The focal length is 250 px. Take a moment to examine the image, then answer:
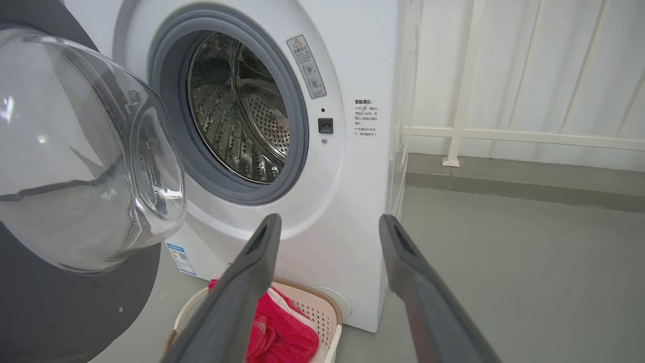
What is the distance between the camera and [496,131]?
110.2 cm

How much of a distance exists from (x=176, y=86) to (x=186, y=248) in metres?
0.415

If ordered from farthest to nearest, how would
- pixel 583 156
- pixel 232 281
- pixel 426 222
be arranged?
pixel 583 156 > pixel 426 222 > pixel 232 281

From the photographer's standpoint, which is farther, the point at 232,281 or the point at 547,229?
the point at 547,229

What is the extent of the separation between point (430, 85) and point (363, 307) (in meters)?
1.110

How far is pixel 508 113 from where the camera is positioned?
3.698ft

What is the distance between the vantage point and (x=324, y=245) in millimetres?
475

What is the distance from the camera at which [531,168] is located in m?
1.126

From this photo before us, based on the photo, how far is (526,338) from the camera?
21.33 inches

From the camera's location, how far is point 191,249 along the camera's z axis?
2.206 feet

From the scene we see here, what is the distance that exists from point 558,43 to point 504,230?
81.6 cm

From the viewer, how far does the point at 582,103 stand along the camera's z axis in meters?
0.990

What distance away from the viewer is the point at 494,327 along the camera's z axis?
573 millimetres

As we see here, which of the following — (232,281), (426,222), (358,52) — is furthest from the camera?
(426,222)

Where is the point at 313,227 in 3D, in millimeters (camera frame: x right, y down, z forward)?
(-13, 46, 460)

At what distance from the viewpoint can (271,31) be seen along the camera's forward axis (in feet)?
1.118

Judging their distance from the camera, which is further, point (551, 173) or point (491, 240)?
point (551, 173)

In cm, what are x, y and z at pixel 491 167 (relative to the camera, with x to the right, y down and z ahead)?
(81.9, -17.0, 116.5)

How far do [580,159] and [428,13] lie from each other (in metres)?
0.988

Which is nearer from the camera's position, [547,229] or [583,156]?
[547,229]

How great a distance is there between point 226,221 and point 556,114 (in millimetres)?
1428

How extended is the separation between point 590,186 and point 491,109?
51.3 centimetres

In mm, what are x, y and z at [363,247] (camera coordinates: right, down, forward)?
(77, 81, 444)
